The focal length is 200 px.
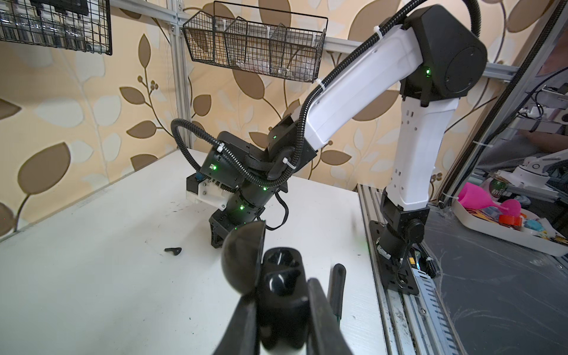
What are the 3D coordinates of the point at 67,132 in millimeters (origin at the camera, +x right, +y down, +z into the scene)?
(-495, -97, 453)

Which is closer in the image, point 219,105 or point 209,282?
point 209,282

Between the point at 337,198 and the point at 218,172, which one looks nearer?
the point at 218,172

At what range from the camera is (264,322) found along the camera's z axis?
68 mm

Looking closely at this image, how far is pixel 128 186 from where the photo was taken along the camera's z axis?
548 millimetres

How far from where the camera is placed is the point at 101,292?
31.9 centimetres

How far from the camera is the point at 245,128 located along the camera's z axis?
78.3 centimetres

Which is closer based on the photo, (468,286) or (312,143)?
(312,143)

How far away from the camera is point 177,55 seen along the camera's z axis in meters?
0.694

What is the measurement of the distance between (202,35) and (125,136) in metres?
0.379

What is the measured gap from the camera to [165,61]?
26.52 inches

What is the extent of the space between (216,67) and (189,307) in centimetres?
69.3

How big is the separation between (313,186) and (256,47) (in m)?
0.447

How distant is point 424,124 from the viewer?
30.8cm

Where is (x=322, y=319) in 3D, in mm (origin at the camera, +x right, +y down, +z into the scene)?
(12, 43, 64)

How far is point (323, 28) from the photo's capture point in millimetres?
580

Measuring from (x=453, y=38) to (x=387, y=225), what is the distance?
0.338m
